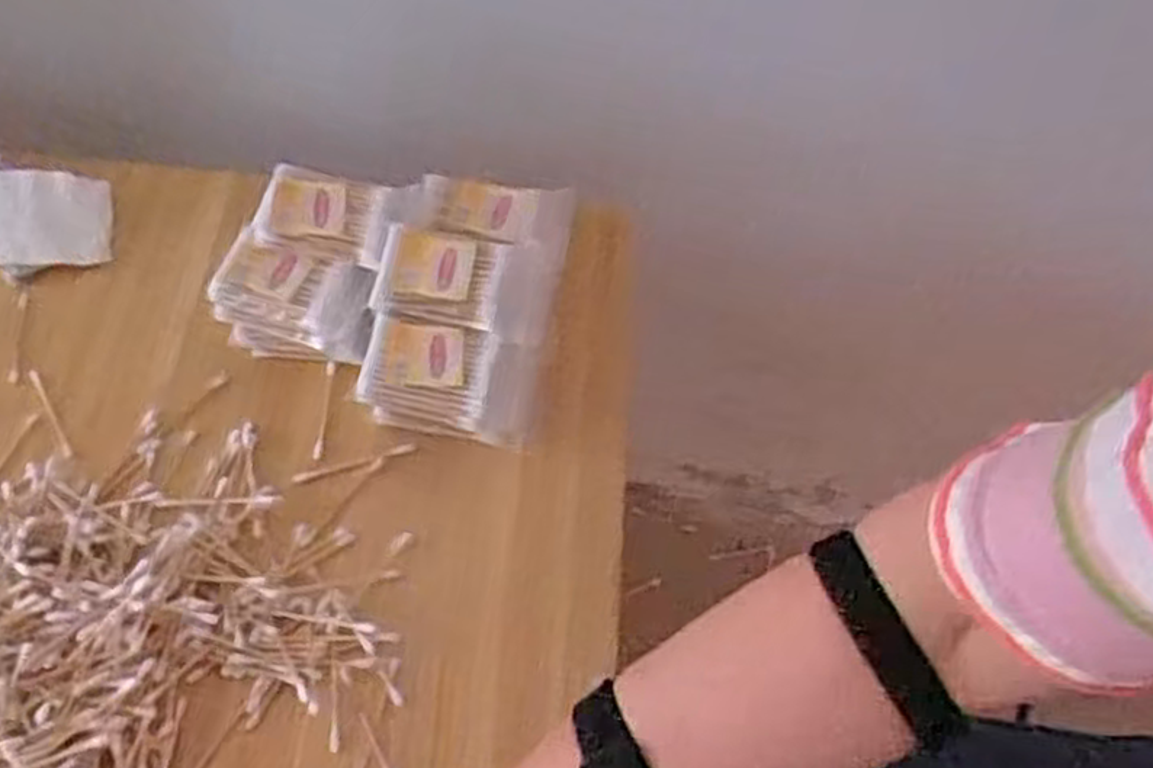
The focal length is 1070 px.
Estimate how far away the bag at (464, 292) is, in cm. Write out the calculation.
Edges: (380, 264), (551, 300)
Real span ≈ 9.2 cm
Apparent span = √((551 − 380)² + (300 − 264)²) = 175 px
Depth = focal length × real span ÷ apparent span = 1070 × 9.2 ÷ 175 = 56.3 cm
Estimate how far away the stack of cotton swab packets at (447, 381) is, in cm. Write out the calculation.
Edges: (360, 365), (534, 396)
Real span ≈ 9.2 cm
Apparent span = √((534 − 360)² + (396 − 365)²) = 177 px
Depth = focal length × real span ÷ apparent span = 1070 × 9.2 ÷ 177 = 55.6 cm
